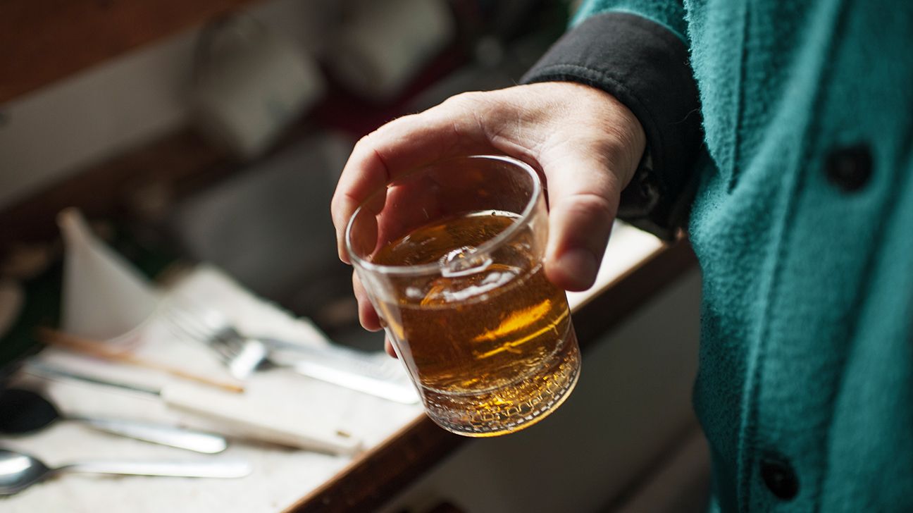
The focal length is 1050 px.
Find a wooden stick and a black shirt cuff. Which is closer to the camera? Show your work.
Wooden stick: at (123, 358), depth: about 64.1 cm
Black shirt cuff: at (649, 98), depth: about 45.1 cm
Comparison: 45.1 < 64.1
Closer to the camera: black shirt cuff
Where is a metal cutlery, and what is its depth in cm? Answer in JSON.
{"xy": [230, 413], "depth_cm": 53.9}
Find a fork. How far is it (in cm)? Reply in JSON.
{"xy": [304, 362], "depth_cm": 59.9}
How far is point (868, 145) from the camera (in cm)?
35.7
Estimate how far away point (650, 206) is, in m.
0.47
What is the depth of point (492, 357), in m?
0.40
